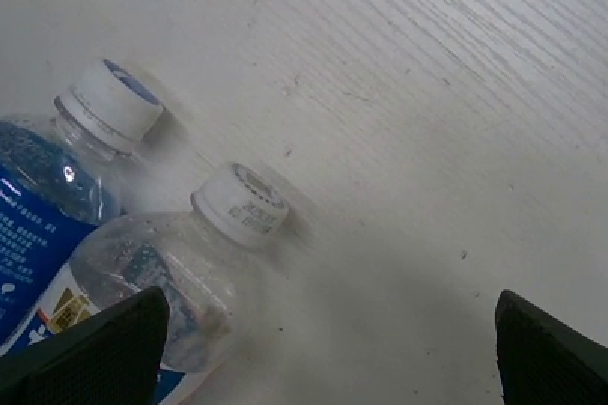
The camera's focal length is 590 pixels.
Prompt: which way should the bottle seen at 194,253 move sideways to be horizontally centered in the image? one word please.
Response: right

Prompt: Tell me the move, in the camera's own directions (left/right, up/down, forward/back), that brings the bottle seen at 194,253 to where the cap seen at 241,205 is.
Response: right: 2.9 centimetres, up: 1.8 centimetres and back: 5.0 centimetres

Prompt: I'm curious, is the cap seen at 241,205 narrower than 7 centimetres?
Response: yes

